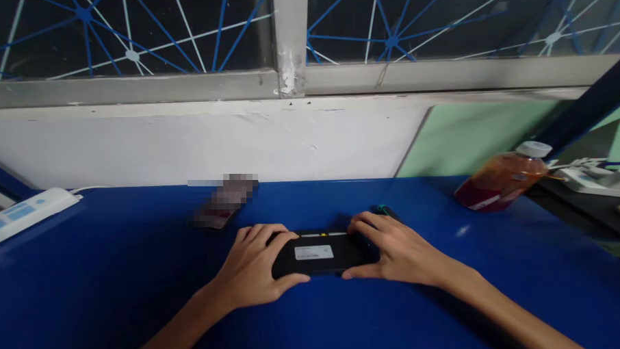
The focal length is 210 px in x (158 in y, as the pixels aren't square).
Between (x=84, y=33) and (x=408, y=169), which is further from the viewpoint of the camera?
(x=408, y=169)

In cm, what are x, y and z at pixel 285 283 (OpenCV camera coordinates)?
(-3.6, 18.1, 31.0)

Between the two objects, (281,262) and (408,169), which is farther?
(408,169)

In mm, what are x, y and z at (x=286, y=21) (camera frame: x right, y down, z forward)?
(-34, -315, 277)

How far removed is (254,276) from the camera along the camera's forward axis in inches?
11.38

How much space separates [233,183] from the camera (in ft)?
1.431

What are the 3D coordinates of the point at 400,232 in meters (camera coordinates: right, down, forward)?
(0.117, 0.097, 0.327)

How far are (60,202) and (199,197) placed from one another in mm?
323

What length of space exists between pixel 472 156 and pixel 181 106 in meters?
0.644

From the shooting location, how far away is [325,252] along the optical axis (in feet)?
1.181

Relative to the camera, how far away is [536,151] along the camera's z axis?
0.359m

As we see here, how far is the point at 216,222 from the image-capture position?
39.2 cm

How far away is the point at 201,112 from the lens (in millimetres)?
331

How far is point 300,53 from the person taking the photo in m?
0.326

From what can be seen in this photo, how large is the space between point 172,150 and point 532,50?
2.501 ft

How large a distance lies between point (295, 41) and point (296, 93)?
11.5cm

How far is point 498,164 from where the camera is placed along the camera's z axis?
1.304ft

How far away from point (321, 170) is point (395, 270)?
0.873 feet

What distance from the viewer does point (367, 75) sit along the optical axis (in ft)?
1.377

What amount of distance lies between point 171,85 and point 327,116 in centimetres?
31.1
